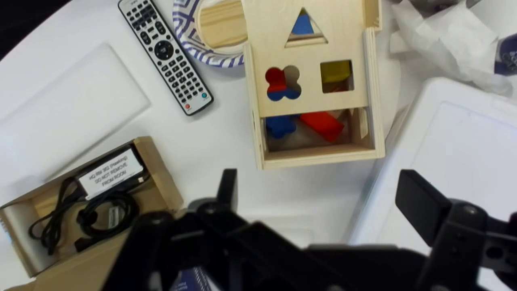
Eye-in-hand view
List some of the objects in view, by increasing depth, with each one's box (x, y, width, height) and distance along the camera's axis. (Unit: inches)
1. crumpled white tissue: [393, 0, 120, 97]; 14.2 in
2. red wooden block: [300, 112, 44, 31]; 15.4 in
3. patterned paper plate: [172, 0, 72, 68]; 16.8 in
4. cardboard box: [0, 137, 183, 154]; 17.4 in
5. remote control: [118, 0, 96, 116]; 17.5 in
6. wooden block: [200, 0, 48, 48]; 17.5 in

